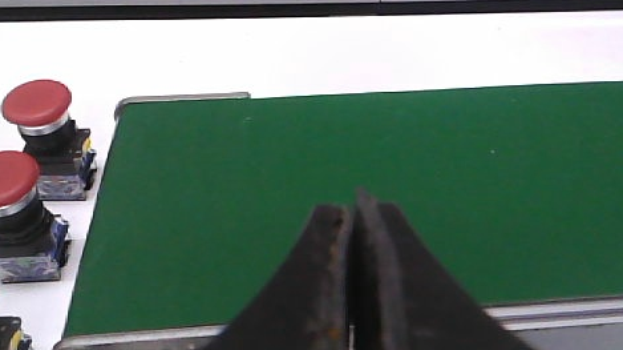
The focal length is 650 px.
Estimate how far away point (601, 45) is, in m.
0.559
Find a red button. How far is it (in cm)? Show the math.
Pixel: (37, 103)
Opposite edges: (3, 103), (69, 103)
Span in the image = 69 - 3 = 66 px
Real span ~ 3.6 cm
Distance from the camera = focal length * real span / span in the image = 650 * 3.6 / 66 = 35.5 cm
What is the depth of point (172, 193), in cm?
33.8
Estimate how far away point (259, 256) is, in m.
0.309
